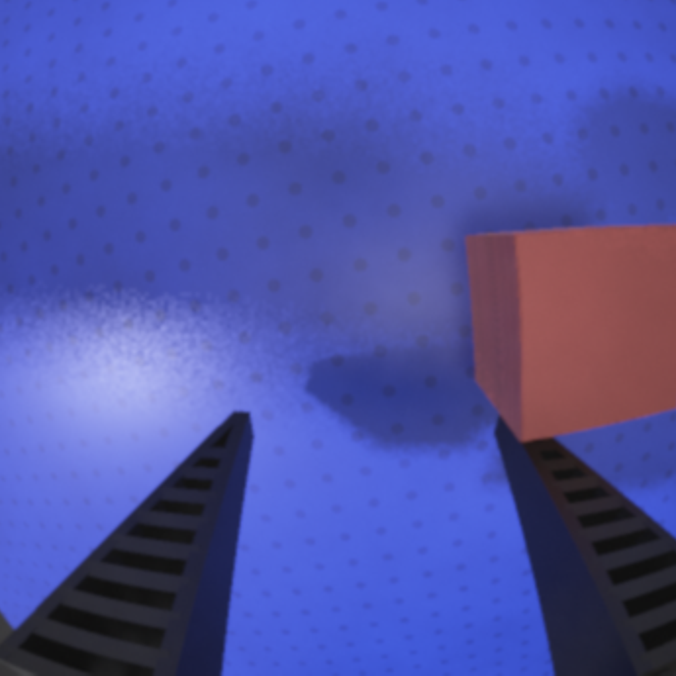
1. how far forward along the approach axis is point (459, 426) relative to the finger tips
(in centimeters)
1.6
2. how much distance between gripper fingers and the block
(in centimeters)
5.5
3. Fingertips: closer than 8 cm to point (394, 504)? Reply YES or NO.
YES.
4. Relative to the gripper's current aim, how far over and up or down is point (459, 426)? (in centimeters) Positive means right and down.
2.8, 1.7
